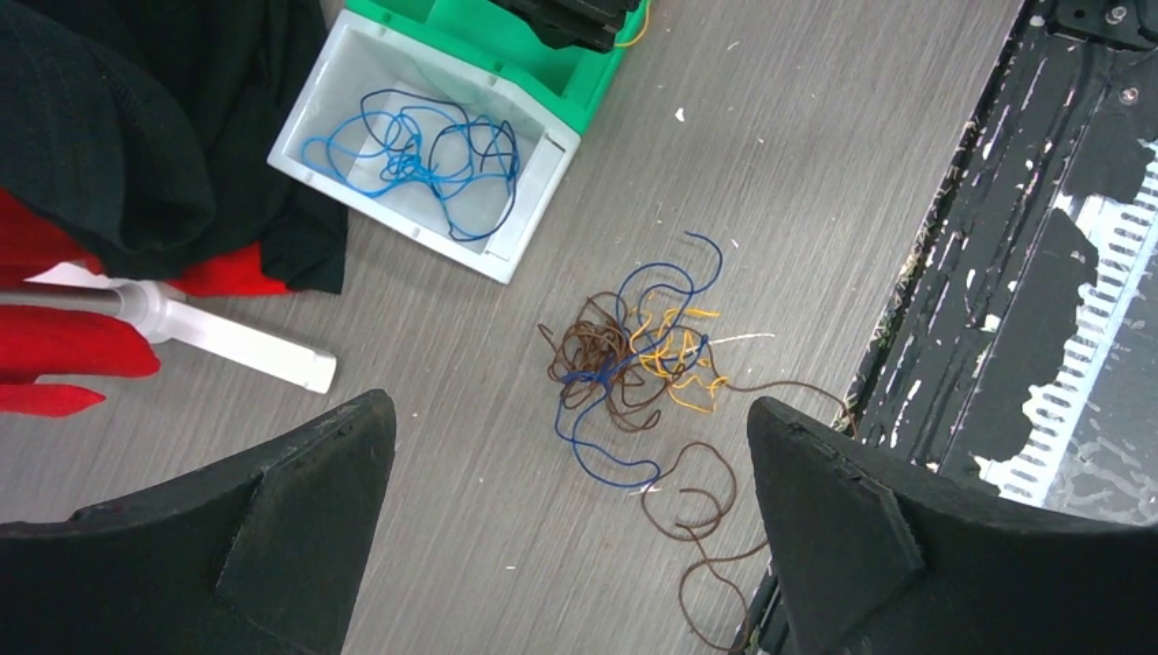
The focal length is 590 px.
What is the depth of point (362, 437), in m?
0.125
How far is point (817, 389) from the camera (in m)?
0.419
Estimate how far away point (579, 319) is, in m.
0.448
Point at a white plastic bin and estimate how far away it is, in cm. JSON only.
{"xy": [372, 60], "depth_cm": 43.3}
